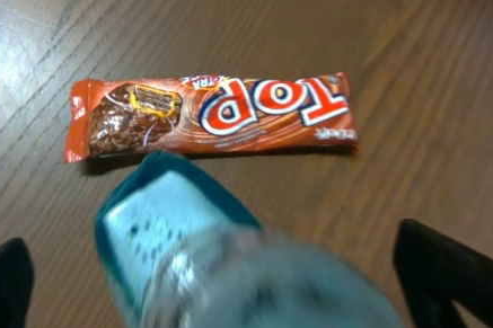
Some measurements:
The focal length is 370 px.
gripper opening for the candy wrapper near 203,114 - 4.4 centimeters
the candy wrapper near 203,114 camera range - 20.7 centimeters
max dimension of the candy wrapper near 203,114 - 16.1 centimeters
